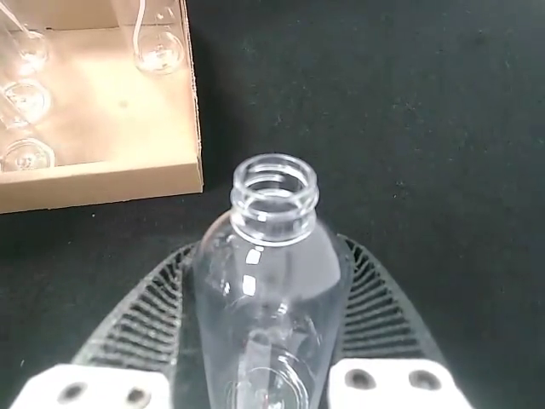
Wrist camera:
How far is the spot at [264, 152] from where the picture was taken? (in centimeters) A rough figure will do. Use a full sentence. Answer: The distance from the camera to the spot at [264, 152] is 28 cm.
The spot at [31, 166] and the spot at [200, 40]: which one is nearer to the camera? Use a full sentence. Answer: Measured from the camera, the closer of the spot at [31, 166] and the spot at [200, 40] is the spot at [31, 166].
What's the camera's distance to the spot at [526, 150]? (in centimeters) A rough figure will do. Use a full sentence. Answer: As far as I can tell, the spot at [526, 150] is 29 cm from the camera.
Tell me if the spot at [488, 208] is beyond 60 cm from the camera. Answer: No.
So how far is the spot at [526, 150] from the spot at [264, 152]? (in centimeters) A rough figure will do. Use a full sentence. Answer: The estimated distance from the spot at [264, 152] to the spot at [526, 150] is 20 cm.
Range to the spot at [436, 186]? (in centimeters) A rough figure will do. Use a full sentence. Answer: The spot at [436, 186] sits 28 cm from the camera.
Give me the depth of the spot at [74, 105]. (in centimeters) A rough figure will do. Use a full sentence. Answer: In camera coordinates, the spot at [74, 105] has a depth of 28 cm.
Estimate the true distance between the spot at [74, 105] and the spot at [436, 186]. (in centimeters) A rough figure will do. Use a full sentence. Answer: A straight line from the spot at [74, 105] to the spot at [436, 186] would be 27 cm long.
